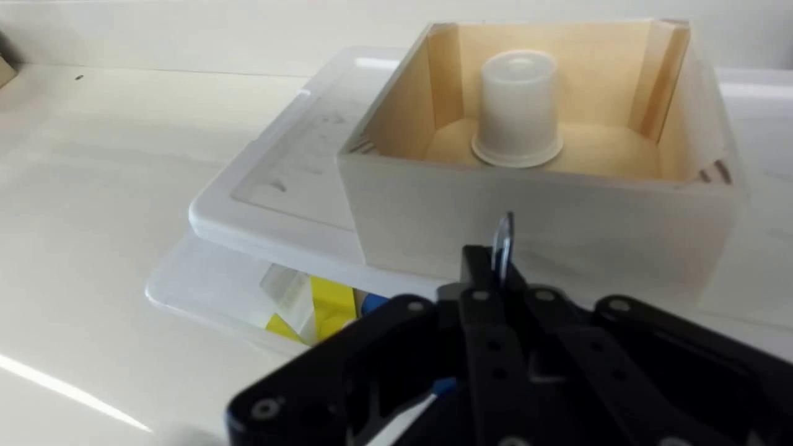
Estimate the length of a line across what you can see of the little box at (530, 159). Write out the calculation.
Actual size: about 13.5 cm
Endpoints: (337, 161), (736, 158)
Size in the image = sqrt((736 - 337)^2 + (161 - 158)^2) = 399 px
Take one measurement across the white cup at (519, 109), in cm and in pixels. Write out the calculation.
Actual size: about 3.9 cm
Endpoints: (480, 109), (556, 109)
Size in the image = 556 - 480 = 76 px
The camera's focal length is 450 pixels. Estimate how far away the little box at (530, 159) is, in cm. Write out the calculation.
Distance = focal length * actual size / size in the image = 450 * 13.5 / 399 = 15.2 cm
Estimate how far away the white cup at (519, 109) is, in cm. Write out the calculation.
Distance = focal length * actual size / size in the image = 450 * 3.9 / 76 = 23.1 cm
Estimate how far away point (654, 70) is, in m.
0.23
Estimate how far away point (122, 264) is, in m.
0.42
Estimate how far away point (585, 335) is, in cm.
10.1
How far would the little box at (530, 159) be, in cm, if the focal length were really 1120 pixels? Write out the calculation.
Distance = focal length * actual size / size in the image = 1120 * 13.5 / 399 = 37.9 cm
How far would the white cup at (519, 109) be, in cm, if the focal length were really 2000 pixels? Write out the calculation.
Distance = focal length * actual size / size in the image = 2000 * 3.9 / 76 = 102.6 cm
